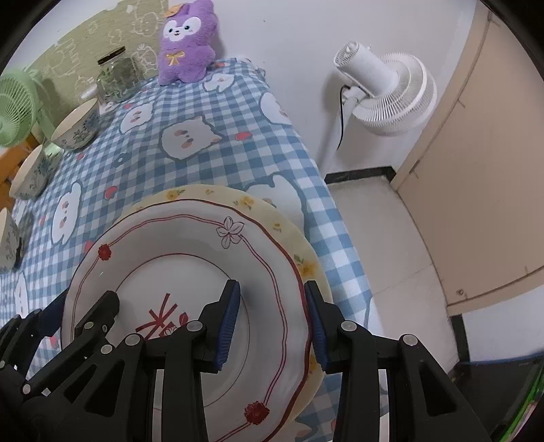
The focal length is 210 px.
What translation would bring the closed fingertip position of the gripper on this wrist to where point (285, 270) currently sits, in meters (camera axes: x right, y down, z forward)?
(0.007, -0.017, -0.021)

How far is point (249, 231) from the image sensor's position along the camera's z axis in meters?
0.125

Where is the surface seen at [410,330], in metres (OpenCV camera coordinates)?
(0.700, 0.486, 0.793)

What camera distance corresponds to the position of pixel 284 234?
0.468ft

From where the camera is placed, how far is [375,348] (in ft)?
0.199

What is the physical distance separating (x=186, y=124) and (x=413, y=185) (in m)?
1.179

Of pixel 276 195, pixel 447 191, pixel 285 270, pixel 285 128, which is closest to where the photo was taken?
pixel 285 270

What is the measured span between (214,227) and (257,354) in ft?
0.265

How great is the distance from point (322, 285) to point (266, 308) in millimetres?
41

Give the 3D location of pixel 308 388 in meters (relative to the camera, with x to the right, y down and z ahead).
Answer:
(0.023, 0.094, 0.100)

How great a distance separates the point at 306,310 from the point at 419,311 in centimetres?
111.6

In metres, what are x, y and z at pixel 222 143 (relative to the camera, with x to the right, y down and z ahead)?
(-0.060, -0.113, 0.244)

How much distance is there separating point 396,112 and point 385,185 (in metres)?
0.891

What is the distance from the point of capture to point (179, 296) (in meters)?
0.128

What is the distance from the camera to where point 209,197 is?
156 millimetres

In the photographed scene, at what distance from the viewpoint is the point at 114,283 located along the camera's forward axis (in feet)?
0.413

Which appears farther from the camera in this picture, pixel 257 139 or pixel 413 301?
pixel 413 301

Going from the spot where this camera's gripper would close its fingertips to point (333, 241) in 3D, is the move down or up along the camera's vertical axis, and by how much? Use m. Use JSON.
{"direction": "up", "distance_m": 0.029}

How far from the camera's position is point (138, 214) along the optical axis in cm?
13.2

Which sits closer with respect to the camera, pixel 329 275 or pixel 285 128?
pixel 329 275

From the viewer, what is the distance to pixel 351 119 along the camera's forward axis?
714mm

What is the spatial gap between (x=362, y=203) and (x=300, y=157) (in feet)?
3.236

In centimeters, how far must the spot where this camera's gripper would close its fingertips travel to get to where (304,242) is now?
3.9

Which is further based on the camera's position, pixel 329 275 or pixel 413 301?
pixel 413 301

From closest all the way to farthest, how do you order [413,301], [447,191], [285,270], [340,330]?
[340,330] < [285,270] < [447,191] < [413,301]

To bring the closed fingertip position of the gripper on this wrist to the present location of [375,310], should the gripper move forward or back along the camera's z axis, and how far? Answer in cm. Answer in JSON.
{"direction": "forward", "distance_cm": 3.1}

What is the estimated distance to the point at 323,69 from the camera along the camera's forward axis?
0.494m
